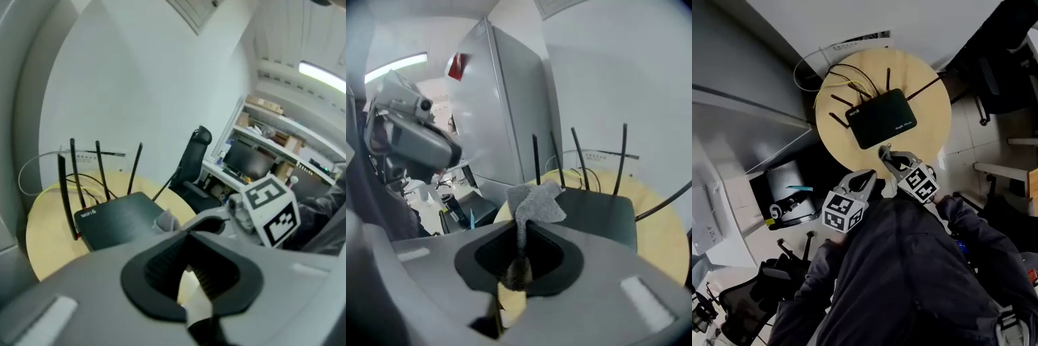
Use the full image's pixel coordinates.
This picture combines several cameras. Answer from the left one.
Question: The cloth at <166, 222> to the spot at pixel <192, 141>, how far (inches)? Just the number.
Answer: 43.1

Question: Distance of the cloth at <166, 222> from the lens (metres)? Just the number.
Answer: 0.153

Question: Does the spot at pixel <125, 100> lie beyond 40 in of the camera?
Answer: no

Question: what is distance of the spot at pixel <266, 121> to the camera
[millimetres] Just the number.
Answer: 1599

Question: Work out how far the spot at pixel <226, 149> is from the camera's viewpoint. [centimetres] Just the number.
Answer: 166.8

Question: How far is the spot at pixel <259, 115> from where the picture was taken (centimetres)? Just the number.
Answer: 153.4

